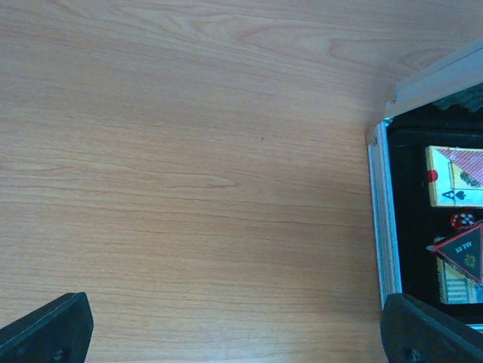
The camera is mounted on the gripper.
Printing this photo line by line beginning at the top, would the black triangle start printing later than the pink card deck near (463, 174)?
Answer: Yes.
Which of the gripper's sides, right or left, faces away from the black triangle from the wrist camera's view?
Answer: Left.
